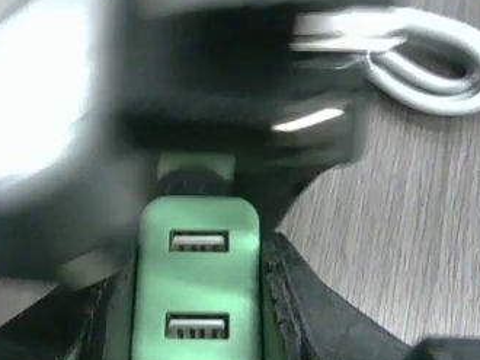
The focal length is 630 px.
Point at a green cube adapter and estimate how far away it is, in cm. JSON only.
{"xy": [198, 260], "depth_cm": 11.9}
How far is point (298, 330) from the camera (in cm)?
8.6
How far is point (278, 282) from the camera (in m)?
0.105
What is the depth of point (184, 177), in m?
0.133
